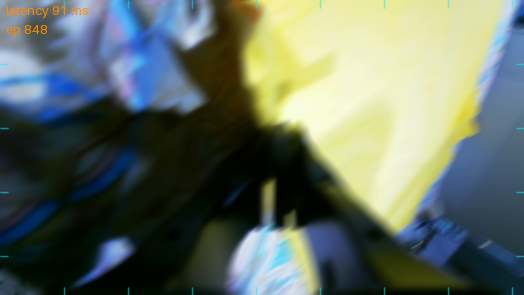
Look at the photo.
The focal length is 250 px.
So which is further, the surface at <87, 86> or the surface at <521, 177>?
The surface at <521, 177>.
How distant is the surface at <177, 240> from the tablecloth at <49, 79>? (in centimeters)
They're about 5.1 cm apart.
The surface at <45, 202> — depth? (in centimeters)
The depth is 7.4 cm.
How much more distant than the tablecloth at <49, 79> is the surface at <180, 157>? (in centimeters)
Looks like 3.1 cm.
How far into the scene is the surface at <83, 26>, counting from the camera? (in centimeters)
I'd estimate 6.6 cm.
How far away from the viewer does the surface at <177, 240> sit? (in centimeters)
Roughly 6.2 cm.
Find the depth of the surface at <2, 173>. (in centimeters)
Close to 6.6 cm.
